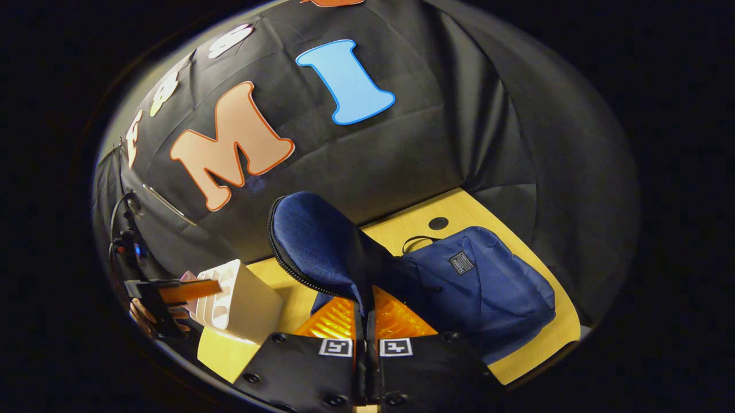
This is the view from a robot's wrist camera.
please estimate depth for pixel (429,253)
32.0 centimeters or so.
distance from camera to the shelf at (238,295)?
I'd say 28.1 centimeters.
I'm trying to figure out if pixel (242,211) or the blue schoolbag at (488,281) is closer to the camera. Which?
The blue schoolbag at (488,281) is the nearer one.
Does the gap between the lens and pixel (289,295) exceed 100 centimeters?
No.
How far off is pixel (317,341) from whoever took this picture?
It's 6.1 centimeters away.
